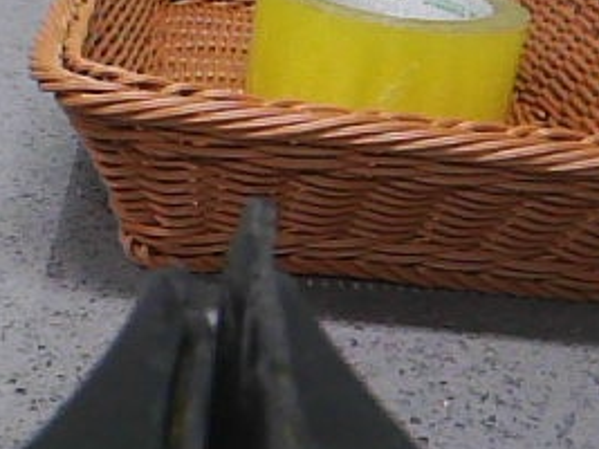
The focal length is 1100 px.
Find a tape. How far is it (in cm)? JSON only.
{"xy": [351, 34], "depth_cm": 40.4}
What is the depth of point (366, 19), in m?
0.406
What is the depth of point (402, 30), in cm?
40.1
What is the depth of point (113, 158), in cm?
31.2
